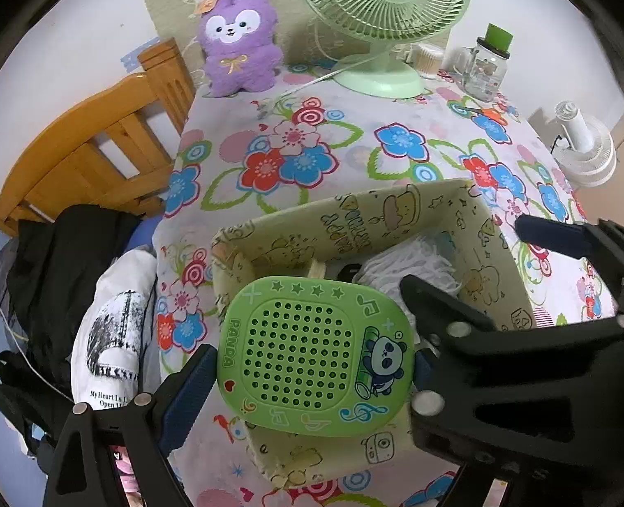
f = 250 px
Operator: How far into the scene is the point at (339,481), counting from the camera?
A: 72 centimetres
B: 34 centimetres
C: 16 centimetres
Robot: C
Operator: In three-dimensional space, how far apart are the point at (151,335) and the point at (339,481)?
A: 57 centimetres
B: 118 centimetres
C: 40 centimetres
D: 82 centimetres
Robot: C
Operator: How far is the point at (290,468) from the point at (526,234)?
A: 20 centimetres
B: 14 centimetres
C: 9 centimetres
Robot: A
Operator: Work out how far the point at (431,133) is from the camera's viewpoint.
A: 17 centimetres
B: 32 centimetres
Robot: B
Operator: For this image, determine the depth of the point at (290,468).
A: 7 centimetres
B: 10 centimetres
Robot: B
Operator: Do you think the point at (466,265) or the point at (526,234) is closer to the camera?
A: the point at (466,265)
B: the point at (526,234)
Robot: B
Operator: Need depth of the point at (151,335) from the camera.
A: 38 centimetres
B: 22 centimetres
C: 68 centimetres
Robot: A
